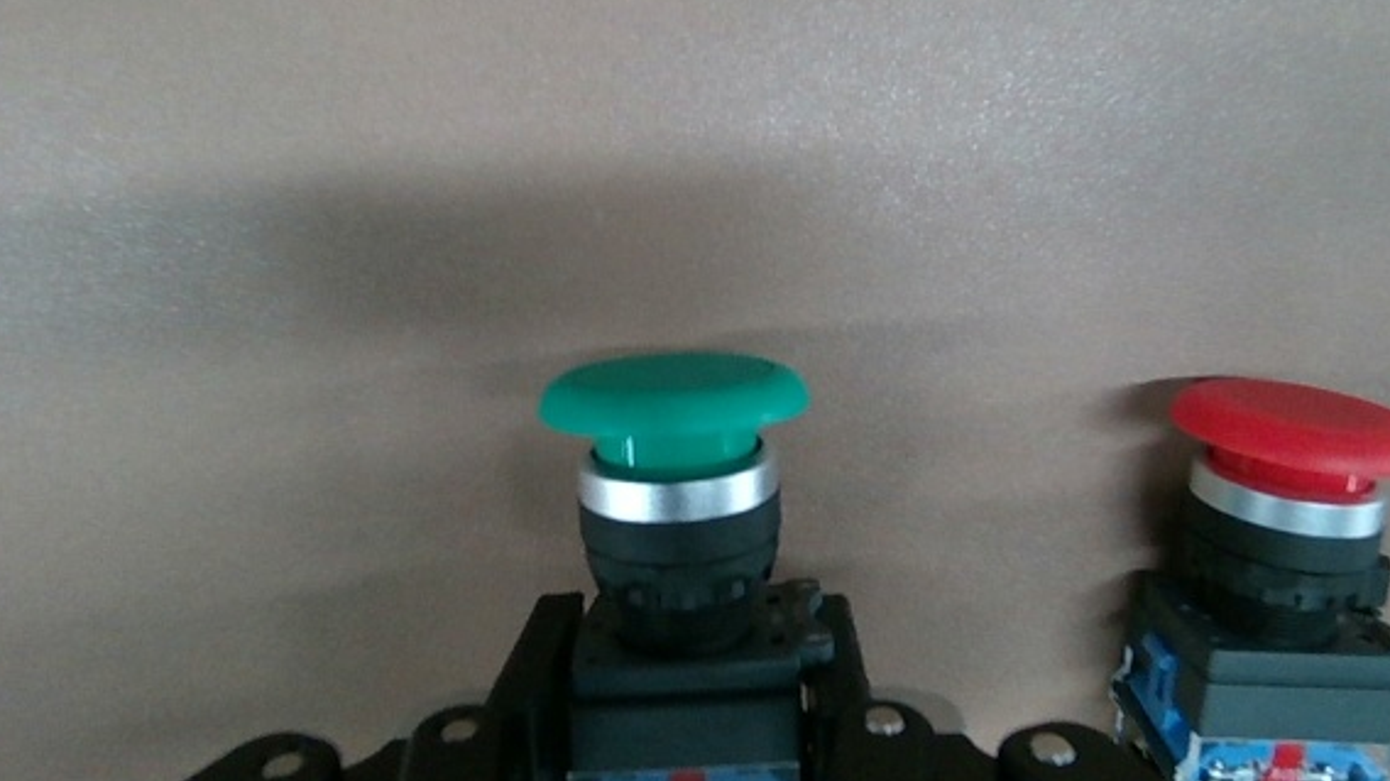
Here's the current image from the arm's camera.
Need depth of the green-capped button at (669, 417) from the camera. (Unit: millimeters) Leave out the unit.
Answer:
127
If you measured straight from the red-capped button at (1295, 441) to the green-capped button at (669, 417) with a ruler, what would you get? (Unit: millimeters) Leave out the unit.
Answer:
97
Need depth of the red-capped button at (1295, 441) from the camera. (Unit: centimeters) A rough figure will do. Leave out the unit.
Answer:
14
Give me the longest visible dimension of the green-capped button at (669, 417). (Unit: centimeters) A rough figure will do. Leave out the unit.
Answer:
4
